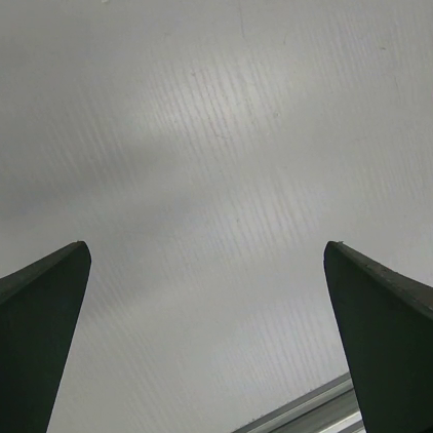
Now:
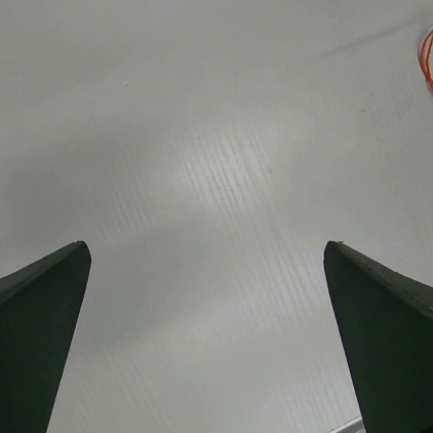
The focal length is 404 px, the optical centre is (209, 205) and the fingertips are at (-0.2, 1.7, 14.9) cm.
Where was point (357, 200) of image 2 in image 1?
[366, 151]
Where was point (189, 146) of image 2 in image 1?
[183, 83]
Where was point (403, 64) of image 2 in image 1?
out of view
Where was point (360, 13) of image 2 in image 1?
out of view
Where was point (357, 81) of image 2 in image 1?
[380, 12]
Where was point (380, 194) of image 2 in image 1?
[391, 145]
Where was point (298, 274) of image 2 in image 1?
[298, 231]
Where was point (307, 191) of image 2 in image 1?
[314, 140]
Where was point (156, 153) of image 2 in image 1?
[143, 90]
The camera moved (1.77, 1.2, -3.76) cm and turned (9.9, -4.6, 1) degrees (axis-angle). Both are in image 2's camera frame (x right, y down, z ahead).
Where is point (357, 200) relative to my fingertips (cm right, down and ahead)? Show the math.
In image 1: (366, 151)
Lens distortion: small
Corrected for the turn = (366, 151) rotated by (-9.9, 4.6, -1) degrees = (403, 217)
Parallax in x = 403 - 357 = 46 px
Pixels from centre = 403 - 209 = 194 px
Depth = (focal length × move right - pixels from centre × move ahead) / parallax = (404 × 1.77 - 194 × (-3.76)) / 46 = (715.08 - (-729.44)) / 46 = 1444.52 / 46 = 31.4 cm
Right of the camera = (x - centre x) × depth / focal length = (357 - 209) × 31.4 / 404 = 11.5 cm
Down from the camera = (y - centre y) × depth / focal length = (200 - 205) × 31.4 / 404 = -0.4 cm
Offset = (right, down, depth) - fingertips = (11.5, -0.4, 31.4) - (-0.2, 1.7, 14.9) = (11.7, -2.1, 16.5) cm
Is that point where the fingertips would close? no
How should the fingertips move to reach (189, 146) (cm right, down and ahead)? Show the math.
In image 1: (183, 83)
Lens distortion: small
Corrected for the turn = (183, 83) rotated by (-9.9, 4.6, -1) degrees = (214, 156)
Parallax in x = 214 - 189 = 25 px
Pixels from centre = 214 - 209 = 5 px
Depth = (focal length × move right - pixels from centre × move ahead) / parallax = (404 × 1.77 - 5 × (-3.76)) / 25 = (715.08 - (-18.8)) / 25 = 733.88 / 25 = 29.4 cm
Right of the camera = (x - centre x) × depth / focal length = (189 - 209) × 29.4 / 404 = -1.5 cm
Down from the camera = (y - centre y) × depth / focal length = (146 - 205) × 29.4 / 404 = -4.3 cm
Offset = (right, down, depth) - fingertips = (-1.5, -4.3, 29.4) - (-0.2, 1.7, 14.9) = (-1.3, -6.0, 14.5) cm
Is that point where the fingertips would close? no
